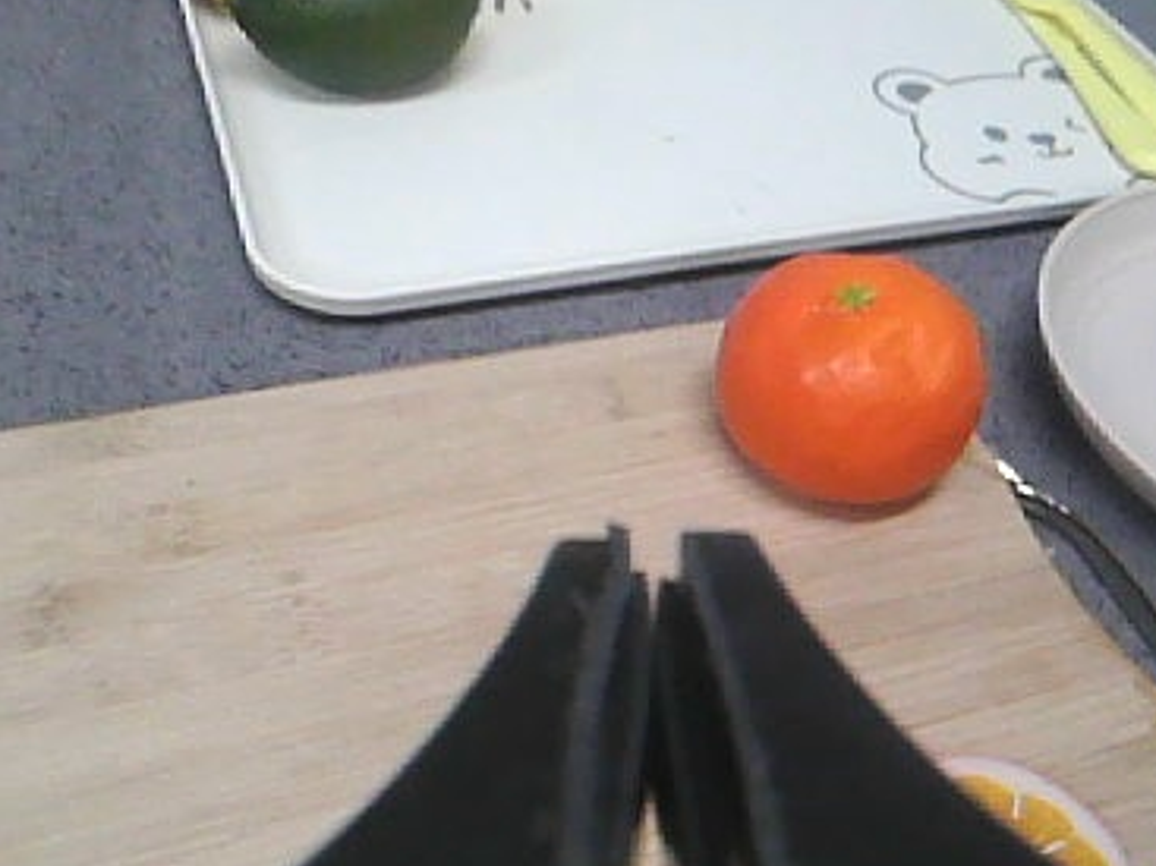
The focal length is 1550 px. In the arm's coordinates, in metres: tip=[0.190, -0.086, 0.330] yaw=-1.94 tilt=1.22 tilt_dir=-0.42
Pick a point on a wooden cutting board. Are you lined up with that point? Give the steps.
Wooden cutting board: at (14, 700)
Where the gripper would land if lowered straight down: below the picture
Error right in the picture ≈ -0.100 m
Error up in the picture ≈ 0.131 m
Picture right, in the arm's axes = (cos(yaw), sin(yaw)) = (cos(-1.94), sin(-1.94)) = (-0.361, -0.933)
Picture up, in the arm's axes = (-sin(yaw), cos(yaw)) = (0.933, -0.361)
Move = error right × picture right + error up × picture up = -0.100 × (-0.361, -0.933) + 0.131 × (0.933, -0.361) = (0.158, 0.046) m
Goal = tip + move = (0.190, -0.086) + (0.158, 0.046) = (0.348, -0.040) m
Distance to move = √(0.158² + 0.046²) = 0.165 m
Lined up (within 0.02 m)? 0.165 ≥ 0.02, so no
